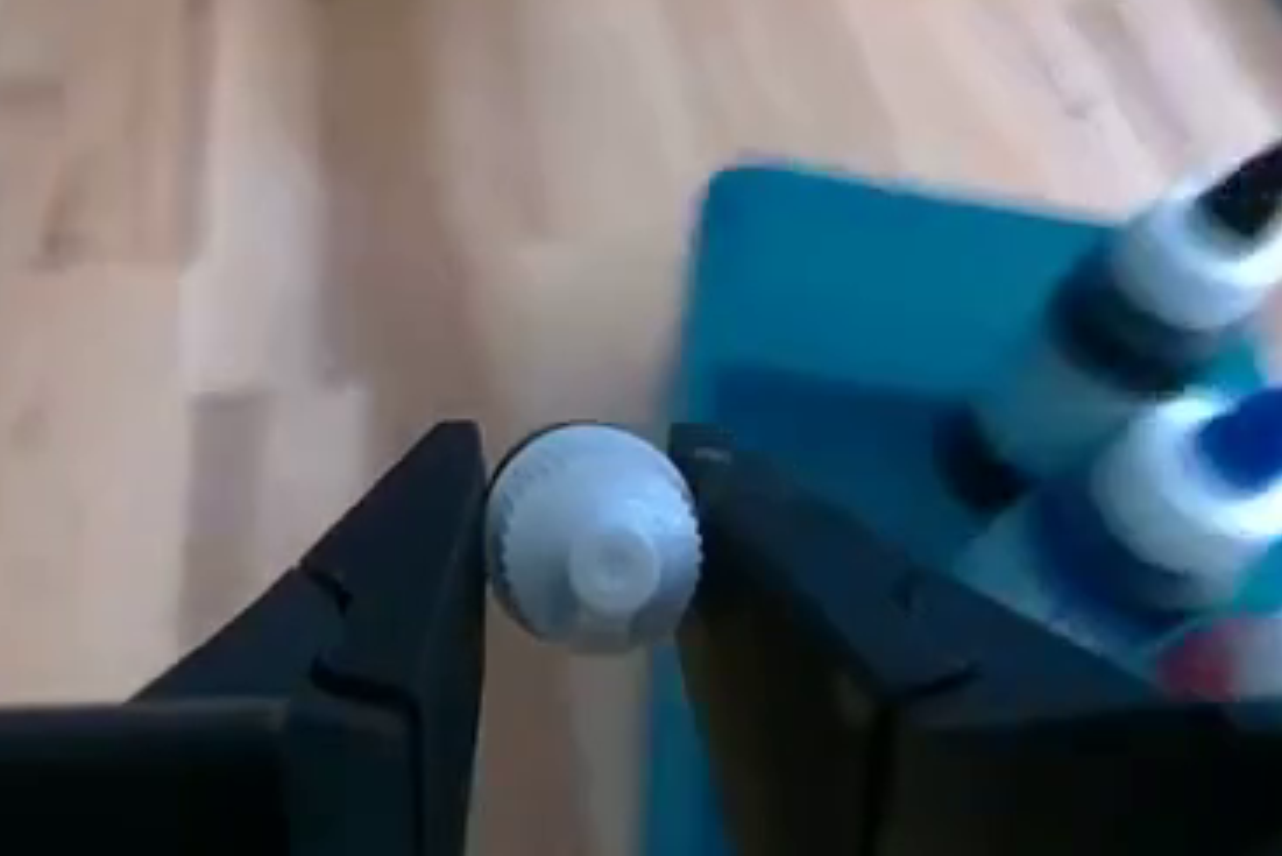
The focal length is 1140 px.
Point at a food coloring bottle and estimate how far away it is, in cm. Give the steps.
Pixel: (588, 536)
Opposite edges: (593, 424), (593, 651)
Span in the image = 651 - 424 = 227 px
Physical span ≈ 1.8 cm
Distance from the camera = focal length × physical span / span in the image = 1140 × 1.8 / 227 = 9.0 cm
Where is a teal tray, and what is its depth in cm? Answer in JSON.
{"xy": [857, 305], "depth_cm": 28.4}
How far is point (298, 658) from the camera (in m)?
0.06
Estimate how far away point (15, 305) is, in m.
0.29
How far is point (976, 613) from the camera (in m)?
0.07
